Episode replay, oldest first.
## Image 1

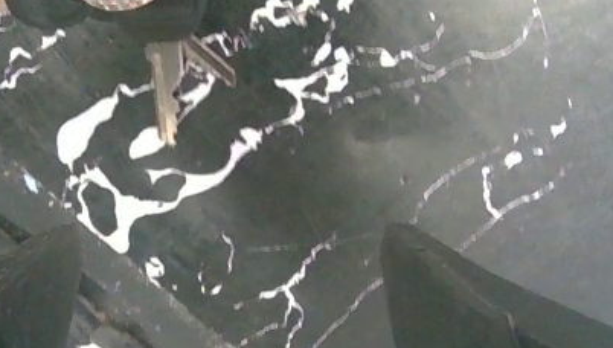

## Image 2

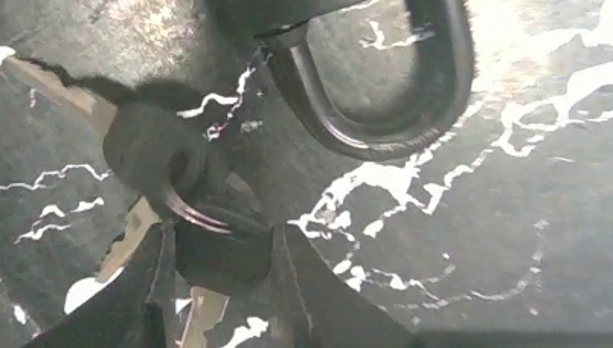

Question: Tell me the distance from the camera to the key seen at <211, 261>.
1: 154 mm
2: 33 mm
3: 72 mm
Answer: 1

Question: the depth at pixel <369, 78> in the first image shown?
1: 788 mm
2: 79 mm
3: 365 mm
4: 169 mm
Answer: 4

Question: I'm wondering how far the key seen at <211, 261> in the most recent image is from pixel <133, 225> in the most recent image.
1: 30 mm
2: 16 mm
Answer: 1

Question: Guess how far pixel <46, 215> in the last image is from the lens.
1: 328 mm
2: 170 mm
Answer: 2

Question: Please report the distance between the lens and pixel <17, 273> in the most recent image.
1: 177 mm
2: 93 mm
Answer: 1

